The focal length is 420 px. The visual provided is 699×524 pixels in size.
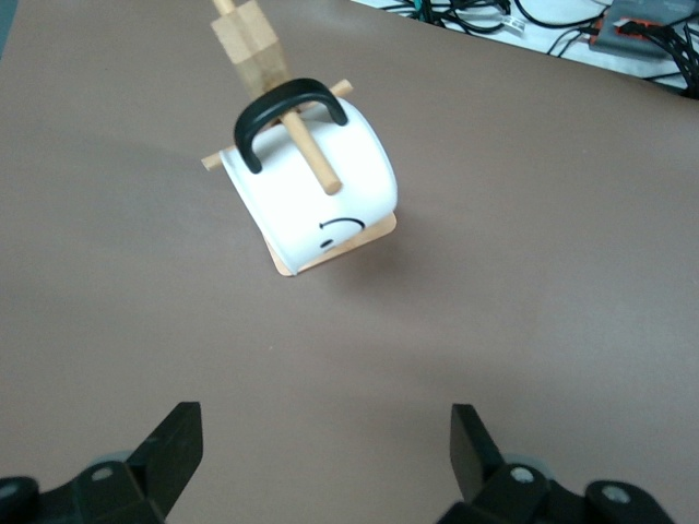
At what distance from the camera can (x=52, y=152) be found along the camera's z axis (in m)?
0.555

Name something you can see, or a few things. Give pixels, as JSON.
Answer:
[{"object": "cup", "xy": [312, 186]}]

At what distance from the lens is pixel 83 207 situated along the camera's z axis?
0.548 metres

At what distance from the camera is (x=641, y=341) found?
52.0 cm

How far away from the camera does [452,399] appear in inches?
20.43

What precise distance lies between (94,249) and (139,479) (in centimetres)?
51.6

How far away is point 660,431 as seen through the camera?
0.510 metres

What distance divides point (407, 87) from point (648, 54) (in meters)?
0.315

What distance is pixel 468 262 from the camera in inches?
20.97

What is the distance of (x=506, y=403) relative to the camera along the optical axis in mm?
517

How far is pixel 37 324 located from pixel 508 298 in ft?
1.962

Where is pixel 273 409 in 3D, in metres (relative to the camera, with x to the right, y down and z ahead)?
(-0.098, 0.177, 0.522)

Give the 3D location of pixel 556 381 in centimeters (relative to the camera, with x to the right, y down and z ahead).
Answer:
(25.0, 14.2, 51.8)

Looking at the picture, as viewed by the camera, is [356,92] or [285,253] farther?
[356,92]

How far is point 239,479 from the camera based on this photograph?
515mm

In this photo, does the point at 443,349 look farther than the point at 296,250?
Yes

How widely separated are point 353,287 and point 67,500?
0.438 metres

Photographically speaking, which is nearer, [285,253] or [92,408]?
[285,253]
